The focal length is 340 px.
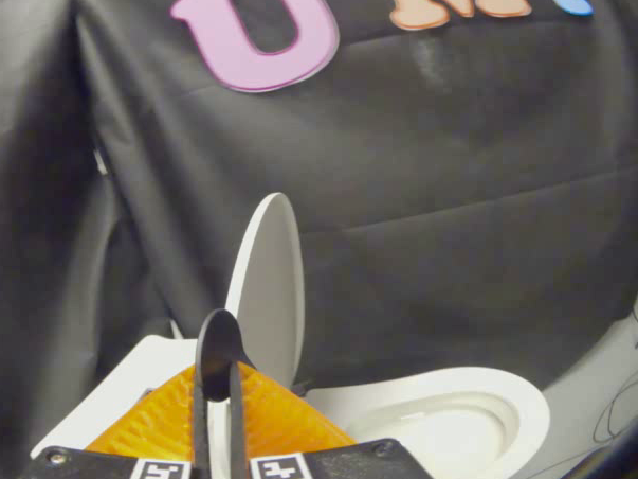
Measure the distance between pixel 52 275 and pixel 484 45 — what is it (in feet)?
3.054

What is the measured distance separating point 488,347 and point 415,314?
9.91 inches

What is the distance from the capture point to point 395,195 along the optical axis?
0.633 meters

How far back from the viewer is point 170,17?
1.787 feet

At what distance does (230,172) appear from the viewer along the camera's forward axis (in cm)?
64.6

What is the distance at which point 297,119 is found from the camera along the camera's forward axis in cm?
60.4

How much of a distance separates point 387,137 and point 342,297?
1.229 feet

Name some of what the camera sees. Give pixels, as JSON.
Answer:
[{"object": "pale floor", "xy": [585, 403]}, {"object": "toilet lid", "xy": [267, 281]}]

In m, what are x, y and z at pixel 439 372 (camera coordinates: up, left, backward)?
(-0.272, -0.235, -0.547)

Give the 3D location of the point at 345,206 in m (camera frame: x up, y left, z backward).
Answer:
(0.071, -0.052, -0.649)

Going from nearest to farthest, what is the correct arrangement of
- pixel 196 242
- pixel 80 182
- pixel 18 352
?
1. pixel 18 352
2. pixel 80 182
3. pixel 196 242

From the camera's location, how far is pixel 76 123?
1.707 feet

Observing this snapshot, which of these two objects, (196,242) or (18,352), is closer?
(18,352)

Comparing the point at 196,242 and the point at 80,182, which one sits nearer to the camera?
the point at 80,182

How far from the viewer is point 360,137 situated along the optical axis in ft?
1.986

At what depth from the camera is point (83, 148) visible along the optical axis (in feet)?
1.748

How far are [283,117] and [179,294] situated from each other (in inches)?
18.01

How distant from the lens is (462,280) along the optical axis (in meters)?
0.675
